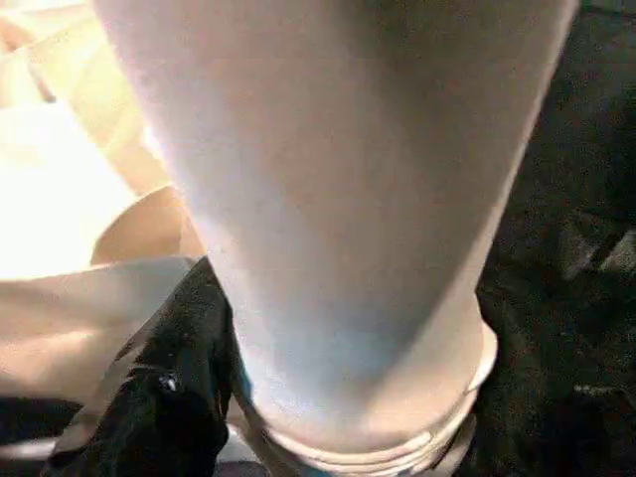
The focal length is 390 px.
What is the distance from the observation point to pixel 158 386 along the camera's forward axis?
0.201ft

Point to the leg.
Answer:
[337,199]
